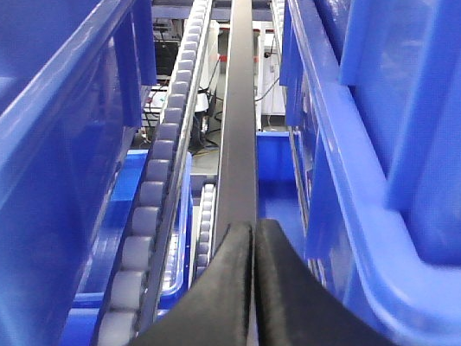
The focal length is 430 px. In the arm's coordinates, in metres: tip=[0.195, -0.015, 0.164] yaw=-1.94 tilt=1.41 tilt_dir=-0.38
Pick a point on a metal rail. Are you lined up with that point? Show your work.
Metal rail: at (237, 125)
Spot straight below the gripper: (249, 281)
Gap right in the image ≈ -0.004 m
Gap up in the image ≈ 0.366 m
Image right, in the arm's axes = (cos(yaw), sin(yaw)) = (cos(-1.94), sin(-1.94)) = (-0.361, -0.933)
Image up, in the arm's axes = (-sin(yaw), cos(yaw)) = (0.933, -0.361)
Move = gap right * image right + gap up * image up = -0.004 * (-0.361, -0.933) + 0.366 * (0.933, -0.361) = (0.343, -0.128) m
New position = tip + move = (0.195, -0.015) + (0.343, -0.128) = (0.538, -0.143) m
Length of the move = sqrt(0.343^2 + (-0.128)^2) = 0.366 m
Lined up (within 0.02 m)? 0.366 >= 0.02, so no
